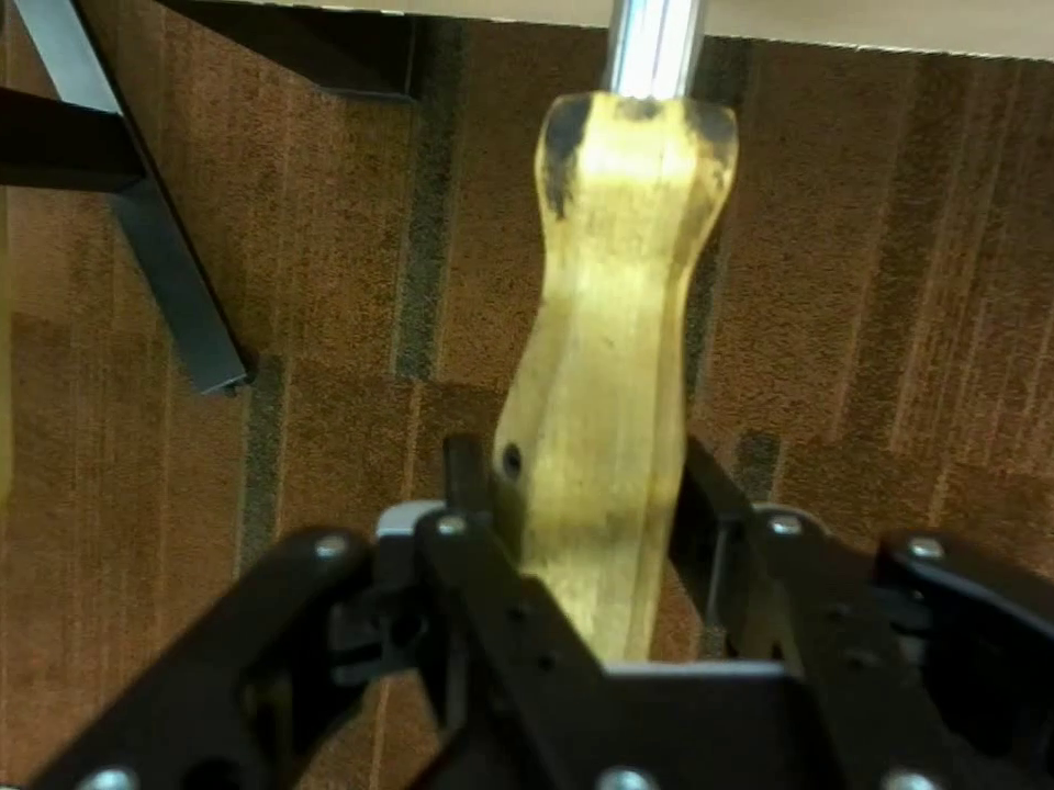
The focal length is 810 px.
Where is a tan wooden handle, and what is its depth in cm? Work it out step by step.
Position in the image: (618, 274)
Edge pixels: (522, 357), (684, 386)
Apparent size = √((684 - 522)² + (386 - 357)²) = 165 px
Physical size ≈ 2.9 cm
Distance = focal length × physical size / apparent size = 810 × 2.9 / 165 = 14.2 cm
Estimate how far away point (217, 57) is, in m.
0.997
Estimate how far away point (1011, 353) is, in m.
0.870
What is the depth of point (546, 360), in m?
0.146
